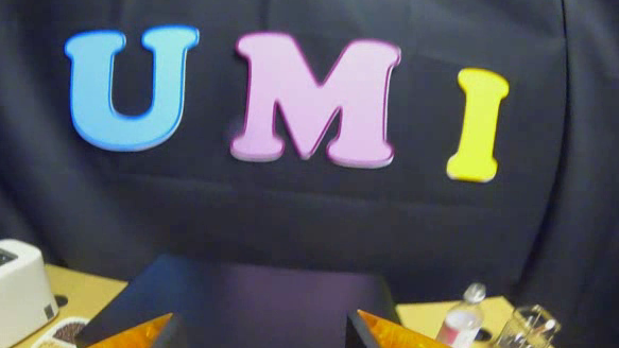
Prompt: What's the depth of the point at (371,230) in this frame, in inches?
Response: approximately 33.2 in

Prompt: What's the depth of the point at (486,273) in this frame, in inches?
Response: approximately 36.4 in

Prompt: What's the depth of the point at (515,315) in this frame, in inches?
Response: approximately 19.7 in

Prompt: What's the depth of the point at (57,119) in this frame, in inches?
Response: approximately 27.2 in

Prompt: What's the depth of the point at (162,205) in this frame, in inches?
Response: approximately 29.9 in

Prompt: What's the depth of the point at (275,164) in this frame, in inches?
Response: approximately 30.9 in

